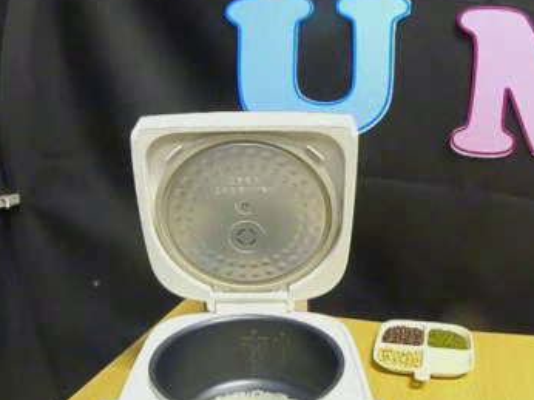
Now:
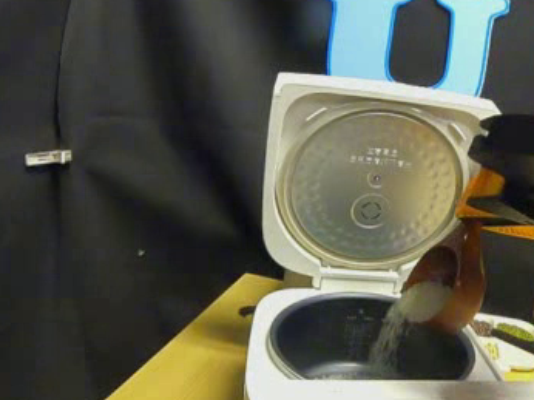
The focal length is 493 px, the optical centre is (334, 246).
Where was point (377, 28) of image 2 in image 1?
[281, 46]
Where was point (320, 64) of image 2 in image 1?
[231, 88]
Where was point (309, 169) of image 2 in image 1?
[181, 202]
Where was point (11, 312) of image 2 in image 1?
out of view
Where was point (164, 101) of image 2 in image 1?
[95, 138]
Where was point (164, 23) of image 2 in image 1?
[86, 65]
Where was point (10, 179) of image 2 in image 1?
out of view
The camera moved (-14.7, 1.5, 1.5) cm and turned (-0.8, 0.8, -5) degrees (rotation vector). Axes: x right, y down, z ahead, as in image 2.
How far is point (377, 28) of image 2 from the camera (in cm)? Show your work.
Match in image 1: (281, 46)
Lens distortion: too large to triangulate
Depth ≈ 80.3 cm
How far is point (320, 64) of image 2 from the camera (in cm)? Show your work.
Match in image 1: (231, 88)
Lens distortion: too large to triangulate
Depth ≈ 83.5 cm
